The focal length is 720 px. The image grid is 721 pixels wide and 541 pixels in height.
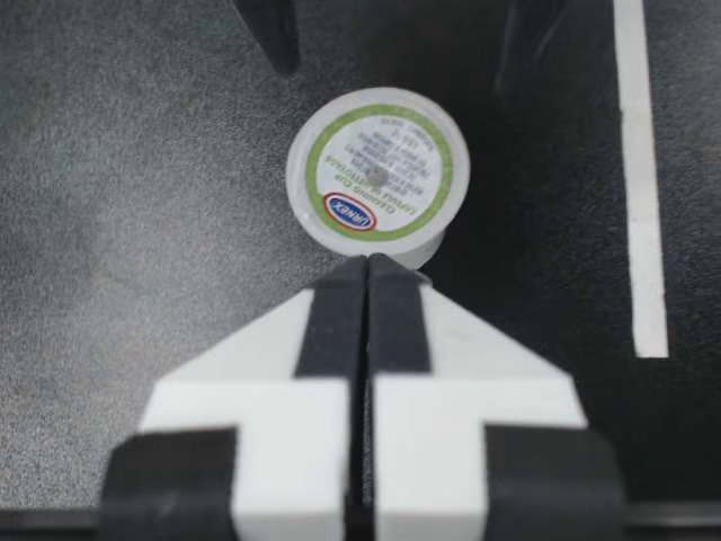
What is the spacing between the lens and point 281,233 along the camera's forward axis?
0.233 m

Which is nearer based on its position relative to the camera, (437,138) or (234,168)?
(437,138)

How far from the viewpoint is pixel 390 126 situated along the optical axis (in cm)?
19.4

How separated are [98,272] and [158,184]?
0.036m

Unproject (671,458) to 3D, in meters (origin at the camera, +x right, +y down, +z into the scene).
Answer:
(0.086, 0.048, 0.195)

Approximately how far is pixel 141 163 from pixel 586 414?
0.167 meters

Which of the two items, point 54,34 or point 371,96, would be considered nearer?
point 371,96

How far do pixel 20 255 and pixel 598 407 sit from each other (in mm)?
194

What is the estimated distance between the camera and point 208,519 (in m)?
0.058

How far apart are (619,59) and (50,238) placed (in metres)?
0.199

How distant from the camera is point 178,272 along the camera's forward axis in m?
0.235

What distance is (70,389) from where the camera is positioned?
22.9cm

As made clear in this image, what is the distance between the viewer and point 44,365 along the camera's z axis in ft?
0.763

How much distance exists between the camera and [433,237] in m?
0.184

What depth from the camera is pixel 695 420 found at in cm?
19.7

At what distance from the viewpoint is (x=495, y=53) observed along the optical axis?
24.0 cm

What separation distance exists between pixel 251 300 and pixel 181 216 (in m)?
0.039

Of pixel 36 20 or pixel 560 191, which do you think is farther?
pixel 36 20

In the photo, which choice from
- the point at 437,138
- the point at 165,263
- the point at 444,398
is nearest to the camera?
the point at 444,398

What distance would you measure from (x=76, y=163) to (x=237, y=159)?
59mm

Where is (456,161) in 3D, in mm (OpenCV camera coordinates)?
(26, -31, 189)

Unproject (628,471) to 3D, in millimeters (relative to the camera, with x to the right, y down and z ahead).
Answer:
(74, 52, 196)

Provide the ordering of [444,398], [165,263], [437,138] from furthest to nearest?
[165,263]
[437,138]
[444,398]
